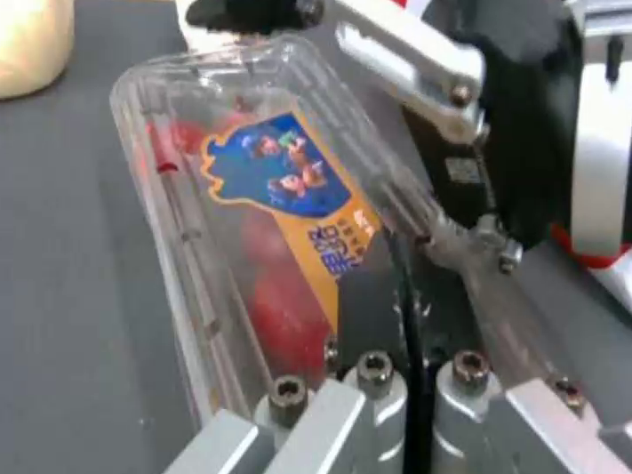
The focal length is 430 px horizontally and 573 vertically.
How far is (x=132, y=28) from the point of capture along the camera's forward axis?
1.053 ft

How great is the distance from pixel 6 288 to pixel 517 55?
0.188 metres

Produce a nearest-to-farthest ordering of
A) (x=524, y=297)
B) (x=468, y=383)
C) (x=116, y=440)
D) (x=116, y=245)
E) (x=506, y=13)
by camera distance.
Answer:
(x=468, y=383)
(x=506, y=13)
(x=116, y=440)
(x=116, y=245)
(x=524, y=297)

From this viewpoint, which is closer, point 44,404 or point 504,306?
point 44,404

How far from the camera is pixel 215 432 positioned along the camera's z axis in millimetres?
83

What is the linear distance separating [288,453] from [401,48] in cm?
8.1

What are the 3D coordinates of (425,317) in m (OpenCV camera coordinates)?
(0.028, 0.016, 0.109)

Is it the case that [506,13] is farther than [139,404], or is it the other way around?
[139,404]

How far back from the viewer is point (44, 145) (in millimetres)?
225

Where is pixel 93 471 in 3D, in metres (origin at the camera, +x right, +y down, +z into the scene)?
(-0.069, 0.055, 0.138)

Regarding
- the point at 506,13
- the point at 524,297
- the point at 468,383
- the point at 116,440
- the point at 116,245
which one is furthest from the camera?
the point at 524,297

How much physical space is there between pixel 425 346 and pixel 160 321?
11.7cm

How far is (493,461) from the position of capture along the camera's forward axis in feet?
0.276

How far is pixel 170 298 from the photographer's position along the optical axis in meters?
0.181

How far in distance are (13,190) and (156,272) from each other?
0.231 ft

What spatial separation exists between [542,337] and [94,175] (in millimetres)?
234

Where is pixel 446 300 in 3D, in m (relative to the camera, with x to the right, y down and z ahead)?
(0.035, 0.013, 0.114)

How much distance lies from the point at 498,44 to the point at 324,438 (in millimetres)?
91

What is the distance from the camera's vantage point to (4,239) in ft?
0.608

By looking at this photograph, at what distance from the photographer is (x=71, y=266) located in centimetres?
18.5

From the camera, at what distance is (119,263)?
0.191 meters

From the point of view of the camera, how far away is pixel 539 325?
0.723 ft

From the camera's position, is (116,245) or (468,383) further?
(116,245)
